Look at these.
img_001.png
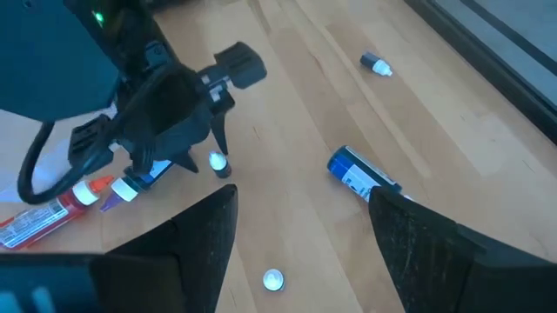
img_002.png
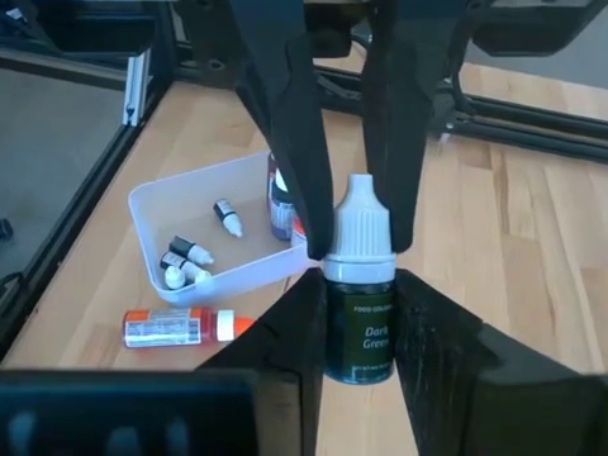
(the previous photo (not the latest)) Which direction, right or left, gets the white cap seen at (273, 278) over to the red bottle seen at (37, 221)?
left
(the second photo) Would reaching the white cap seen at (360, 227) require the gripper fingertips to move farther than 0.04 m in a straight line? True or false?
False.
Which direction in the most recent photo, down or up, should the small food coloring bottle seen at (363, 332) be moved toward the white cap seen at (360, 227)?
up
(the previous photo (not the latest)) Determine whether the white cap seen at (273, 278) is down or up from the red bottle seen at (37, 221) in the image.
down
